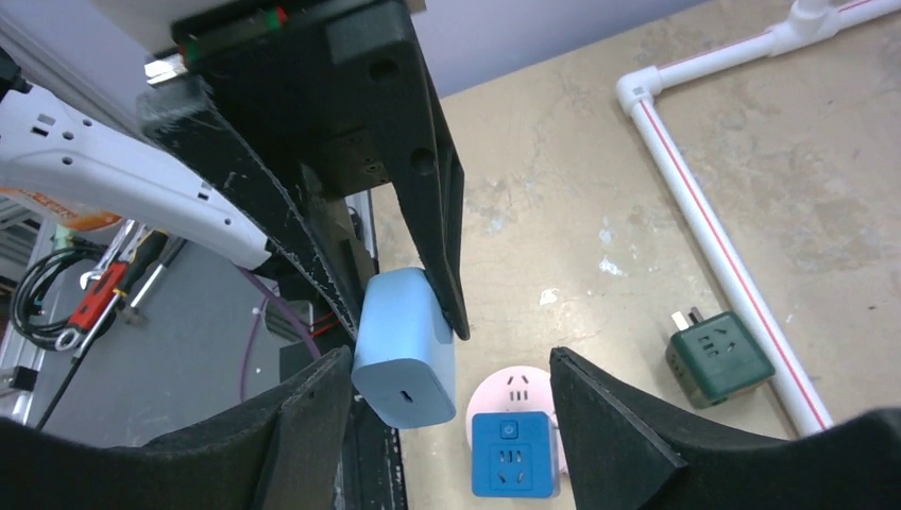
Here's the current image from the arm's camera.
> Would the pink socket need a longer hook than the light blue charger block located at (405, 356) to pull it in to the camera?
yes
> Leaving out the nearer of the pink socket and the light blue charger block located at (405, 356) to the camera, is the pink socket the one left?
yes
